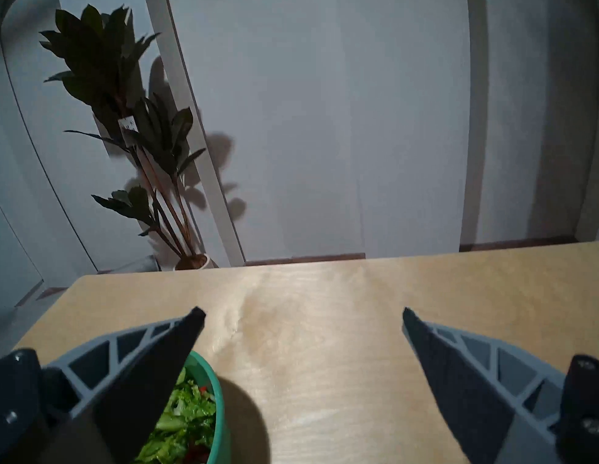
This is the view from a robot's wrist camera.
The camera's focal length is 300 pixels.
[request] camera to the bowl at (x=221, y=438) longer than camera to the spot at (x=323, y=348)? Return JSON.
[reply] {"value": false}
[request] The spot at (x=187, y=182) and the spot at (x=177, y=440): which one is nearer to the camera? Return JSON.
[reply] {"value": "spot at (x=177, y=440)"}
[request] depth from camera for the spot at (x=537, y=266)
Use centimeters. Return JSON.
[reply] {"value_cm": 41.3}
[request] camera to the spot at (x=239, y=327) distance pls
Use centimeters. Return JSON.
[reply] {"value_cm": 43.2}
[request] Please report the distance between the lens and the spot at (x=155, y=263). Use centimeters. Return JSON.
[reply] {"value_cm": 185.2}
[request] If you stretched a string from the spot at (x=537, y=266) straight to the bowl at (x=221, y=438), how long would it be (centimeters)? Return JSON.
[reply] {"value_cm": 48.4}
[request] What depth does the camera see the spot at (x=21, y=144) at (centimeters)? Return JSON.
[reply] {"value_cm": 164.9}
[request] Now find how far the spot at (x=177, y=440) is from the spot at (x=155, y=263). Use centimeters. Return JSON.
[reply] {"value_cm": 180.2}
